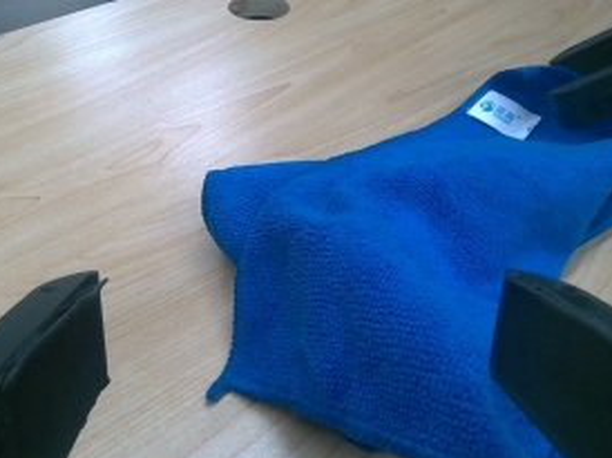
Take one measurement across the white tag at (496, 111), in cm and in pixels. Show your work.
Actual span ~ 3.2 cm
Edge pixels: (479, 101), (530, 130)
Apparent span = sqrt((530 - 479)**2 + (130 - 101)**2) = 59 px
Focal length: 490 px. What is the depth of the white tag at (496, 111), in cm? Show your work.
Depth = focal length * actual span / apparent span = 490 * 3.2 / 59 = 26.6 cm
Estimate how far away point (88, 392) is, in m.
0.086
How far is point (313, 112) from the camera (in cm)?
29.2
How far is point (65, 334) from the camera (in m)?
0.079
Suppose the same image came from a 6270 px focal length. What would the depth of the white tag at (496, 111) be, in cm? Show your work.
Depth = focal length * actual span / apparent span = 6270 * 3.2 / 59 = 340.1 cm
